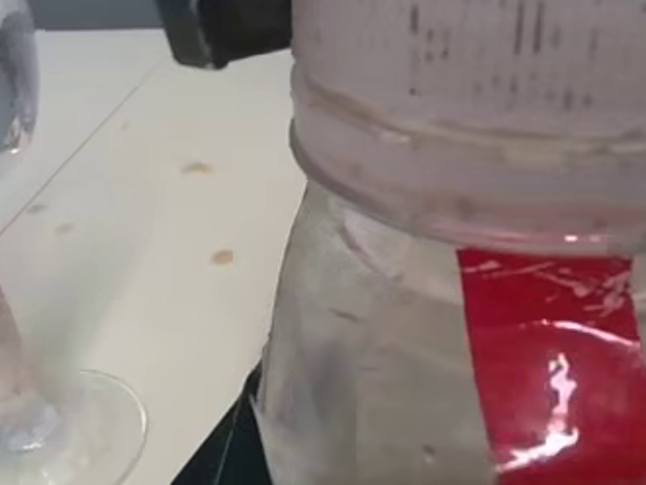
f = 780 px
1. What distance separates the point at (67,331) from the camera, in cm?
32.9 centimetres
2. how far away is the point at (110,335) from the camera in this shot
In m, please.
0.324 metres
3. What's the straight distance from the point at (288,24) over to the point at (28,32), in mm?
155 millimetres
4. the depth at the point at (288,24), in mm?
60 millimetres
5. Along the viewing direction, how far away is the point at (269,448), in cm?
6.6 centimetres
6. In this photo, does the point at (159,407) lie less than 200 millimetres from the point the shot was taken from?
no
